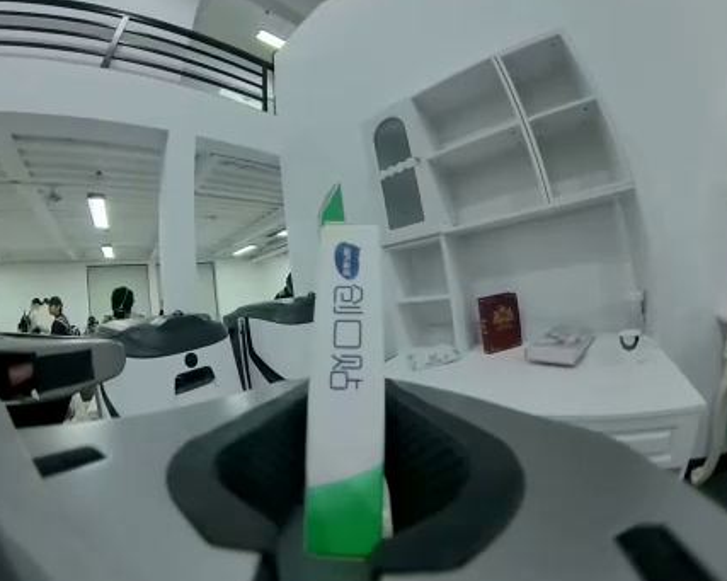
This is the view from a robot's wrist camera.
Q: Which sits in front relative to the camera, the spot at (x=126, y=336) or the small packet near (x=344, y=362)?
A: the small packet near (x=344, y=362)
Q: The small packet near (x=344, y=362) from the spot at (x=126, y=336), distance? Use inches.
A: around 41.6 inches
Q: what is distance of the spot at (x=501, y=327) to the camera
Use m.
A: around 1.009 meters
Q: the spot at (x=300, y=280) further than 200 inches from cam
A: nope
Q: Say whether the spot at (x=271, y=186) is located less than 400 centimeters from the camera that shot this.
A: yep
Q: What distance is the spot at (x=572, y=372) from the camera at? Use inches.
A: around 26.3 inches
